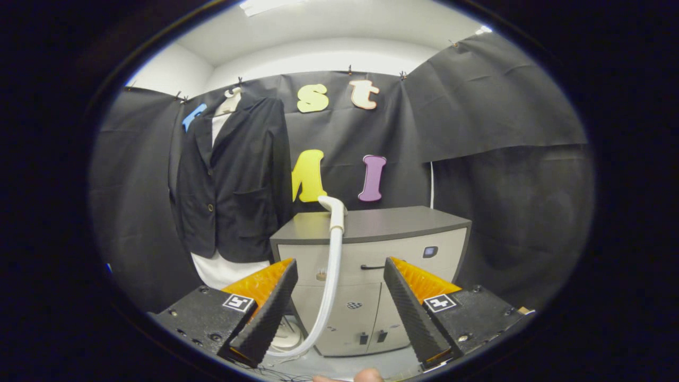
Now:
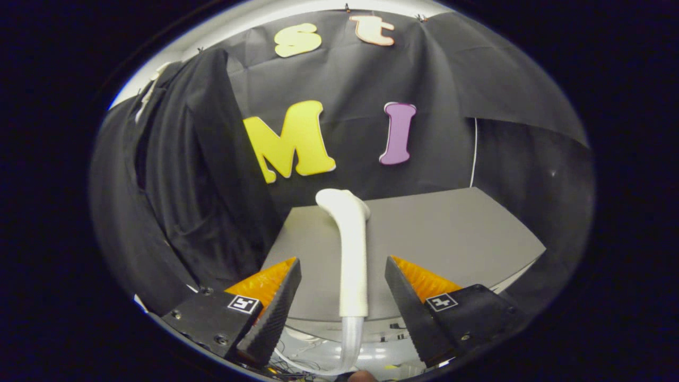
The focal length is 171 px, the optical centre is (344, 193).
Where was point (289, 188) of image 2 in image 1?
[292, 210]
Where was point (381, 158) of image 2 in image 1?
[359, 196]
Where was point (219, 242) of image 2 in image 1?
[262, 207]
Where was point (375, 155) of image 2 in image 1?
[355, 193]
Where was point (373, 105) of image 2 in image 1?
[356, 156]
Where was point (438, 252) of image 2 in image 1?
[384, 224]
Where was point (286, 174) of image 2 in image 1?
[292, 199]
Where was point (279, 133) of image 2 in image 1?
[292, 170]
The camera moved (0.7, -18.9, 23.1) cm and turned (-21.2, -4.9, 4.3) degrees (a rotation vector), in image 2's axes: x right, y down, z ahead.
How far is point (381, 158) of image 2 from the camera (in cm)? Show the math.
In image 1: (359, 196)
Lens distortion: too large to triangulate
Depth ≈ 67.0 cm
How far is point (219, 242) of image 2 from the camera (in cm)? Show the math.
In image 1: (262, 207)
Lens distortion: too large to triangulate
Depth ≈ 20.2 cm
